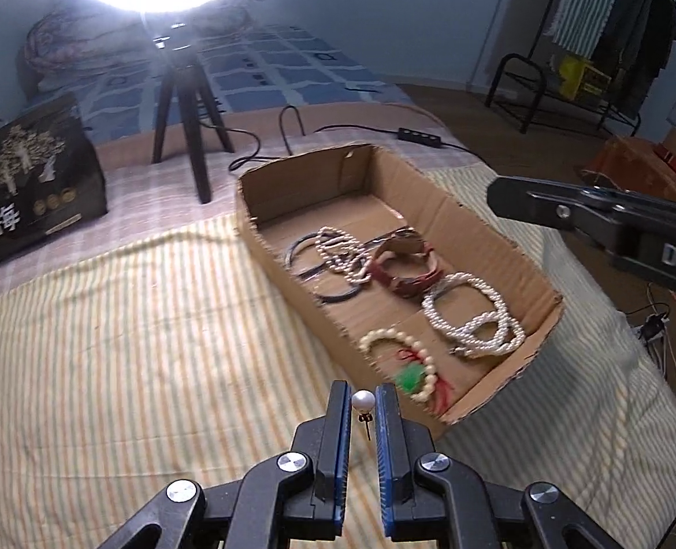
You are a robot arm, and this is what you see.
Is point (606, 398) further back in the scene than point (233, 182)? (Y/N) N
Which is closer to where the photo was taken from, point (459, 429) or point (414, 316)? Point (459, 429)
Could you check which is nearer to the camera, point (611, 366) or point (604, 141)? Point (611, 366)
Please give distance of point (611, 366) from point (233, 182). About 470 mm
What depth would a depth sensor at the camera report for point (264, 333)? About 270 mm
